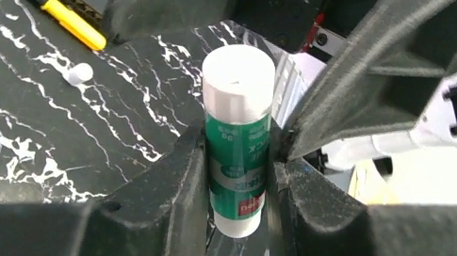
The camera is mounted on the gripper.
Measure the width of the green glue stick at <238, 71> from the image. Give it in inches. Something like 0.7 inches.
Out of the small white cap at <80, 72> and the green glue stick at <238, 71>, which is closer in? The nearer one is the green glue stick.
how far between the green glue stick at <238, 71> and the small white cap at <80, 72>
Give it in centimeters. ~39.0 centimeters
